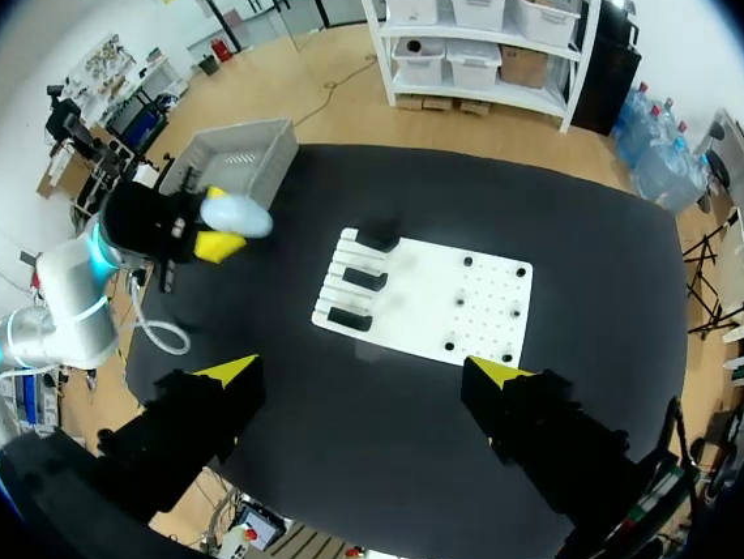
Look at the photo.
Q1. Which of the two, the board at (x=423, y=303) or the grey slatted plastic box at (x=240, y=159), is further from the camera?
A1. grey slatted plastic box

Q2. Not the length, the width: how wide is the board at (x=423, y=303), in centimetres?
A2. 15.9

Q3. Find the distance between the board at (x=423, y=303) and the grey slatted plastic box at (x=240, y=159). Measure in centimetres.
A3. 54.5

